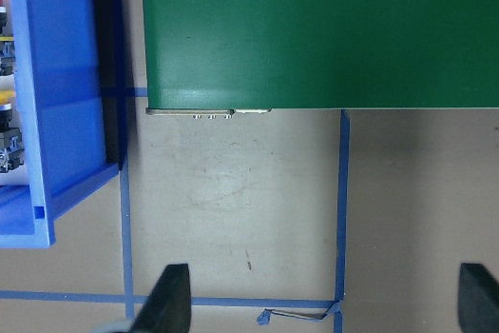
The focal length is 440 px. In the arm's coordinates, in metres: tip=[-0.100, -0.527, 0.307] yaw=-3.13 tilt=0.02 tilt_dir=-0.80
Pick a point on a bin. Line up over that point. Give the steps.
Bin: pixel (60, 74)
Where the gripper would land: (313, 139)
Offset right in the picture ≈ -0.221 m
Offset up in the picture ≈ 0.076 m
Picture right, in the arm's axes = (cos(yaw), sin(yaw)) = (cos(-3.13), sin(-3.13)) = (-1.000, -0.012)
Picture up, in the arm's axes = (-sin(yaw), cos(yaw)) = (0.012, -1.000)
Move = offset right * picture right + offset up * picture up = -0.221 * (-1.000, -0.012) + 0.076 * (0.012, -1.000) = (0.222, -0.073) m
Target = tip + move = (-0.100, -0.527) + (0.222, -0.073) = (0.122, -0.600) m
Length of the move = sqrt(0.222^2 + (-0.073)^2) = 0.234 m
Lined up already (within 0.02 m)? 0.234 >= 0.02, so no
